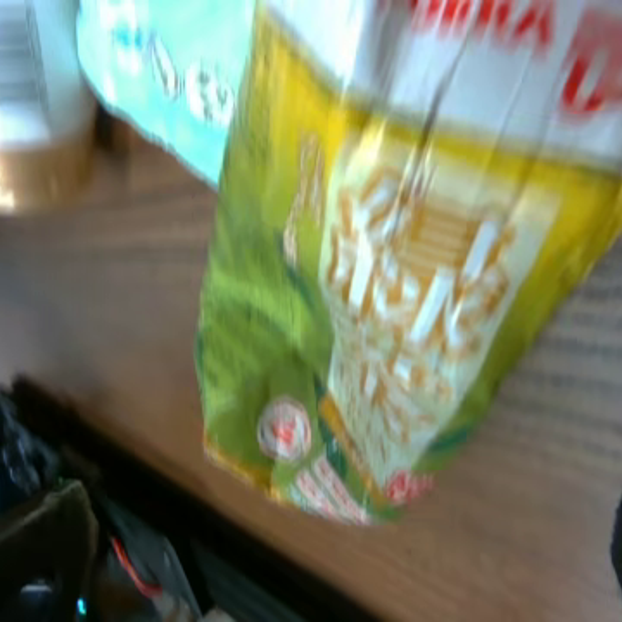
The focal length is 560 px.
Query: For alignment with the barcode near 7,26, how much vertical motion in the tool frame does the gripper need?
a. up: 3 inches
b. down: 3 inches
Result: a. up: 3 inches
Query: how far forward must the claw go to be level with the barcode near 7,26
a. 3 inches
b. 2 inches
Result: a. 3 inches
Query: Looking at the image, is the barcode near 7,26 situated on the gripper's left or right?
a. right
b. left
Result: b. left
